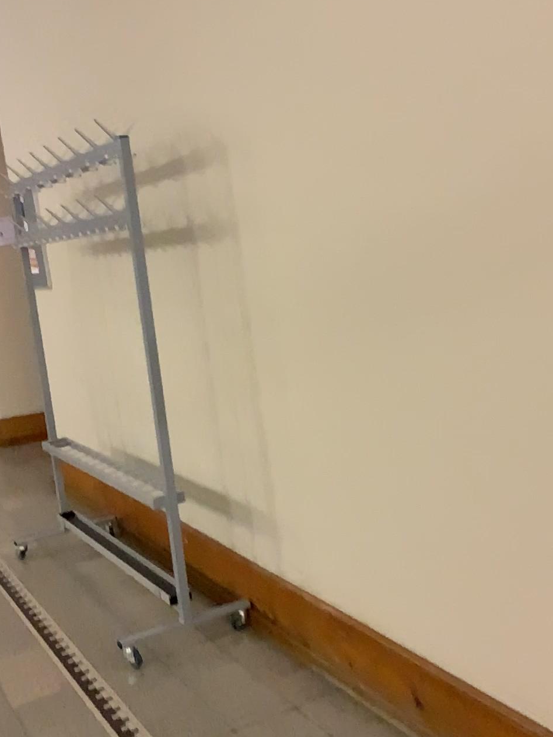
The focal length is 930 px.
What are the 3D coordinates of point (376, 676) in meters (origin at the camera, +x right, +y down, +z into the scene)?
(0.28, 0.87, 2.65)

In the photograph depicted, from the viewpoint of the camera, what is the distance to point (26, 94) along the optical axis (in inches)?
188

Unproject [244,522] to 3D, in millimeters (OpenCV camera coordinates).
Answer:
(-114, 558, 3374)

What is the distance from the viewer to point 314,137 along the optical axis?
8.19ft

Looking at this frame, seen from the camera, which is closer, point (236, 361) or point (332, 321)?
point (332, 321)

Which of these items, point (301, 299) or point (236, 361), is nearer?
point (301, 299)

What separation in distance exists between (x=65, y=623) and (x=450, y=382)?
2.02 meters

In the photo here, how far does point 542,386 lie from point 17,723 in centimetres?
190

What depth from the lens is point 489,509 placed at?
213 centimetres

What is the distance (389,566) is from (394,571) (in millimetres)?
21

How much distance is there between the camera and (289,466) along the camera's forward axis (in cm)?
299

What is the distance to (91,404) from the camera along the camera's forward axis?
187 inches

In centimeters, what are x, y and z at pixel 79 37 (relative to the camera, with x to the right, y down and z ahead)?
(-85, -143, 400)

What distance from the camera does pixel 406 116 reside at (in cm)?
213

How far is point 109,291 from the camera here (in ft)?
14.2

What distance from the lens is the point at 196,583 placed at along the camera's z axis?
140 inches

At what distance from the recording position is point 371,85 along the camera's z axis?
87.7 inches

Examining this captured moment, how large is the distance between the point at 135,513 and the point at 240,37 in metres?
2.41

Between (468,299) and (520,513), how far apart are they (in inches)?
19.0

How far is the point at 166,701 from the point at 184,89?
6.53 feet
